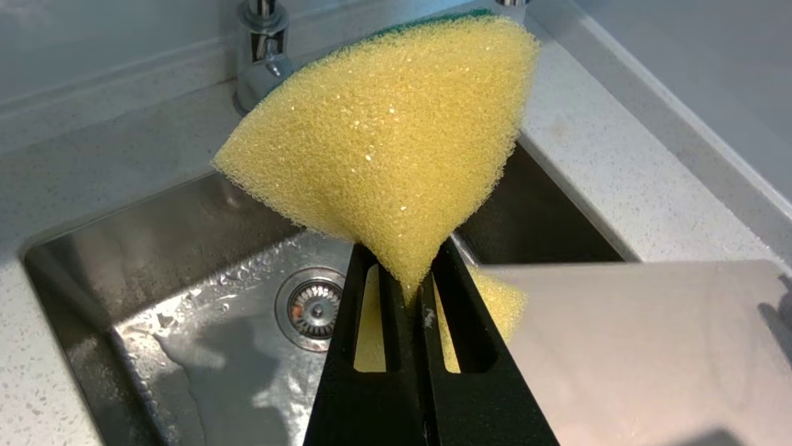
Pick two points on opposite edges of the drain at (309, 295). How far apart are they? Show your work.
Real size ~ 9.6 cm
Opposite edges: (297, 344), (316, 268)
Apparent size = sqrt((316 - 297)**2 + (344 - 268)**2) = 78 px
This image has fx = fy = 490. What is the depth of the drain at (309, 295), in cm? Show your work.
Depth = focal length * real size / apparent size = 490 * 9.6 / 78 = 60.3 cm
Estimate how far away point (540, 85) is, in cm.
55.1
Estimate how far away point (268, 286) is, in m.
0.574
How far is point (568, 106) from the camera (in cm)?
53.9
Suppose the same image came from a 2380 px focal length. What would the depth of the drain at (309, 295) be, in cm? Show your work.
Depth = focal length * real size / apparent size = 2380 * 9.6 / 78 = 292.9 cm
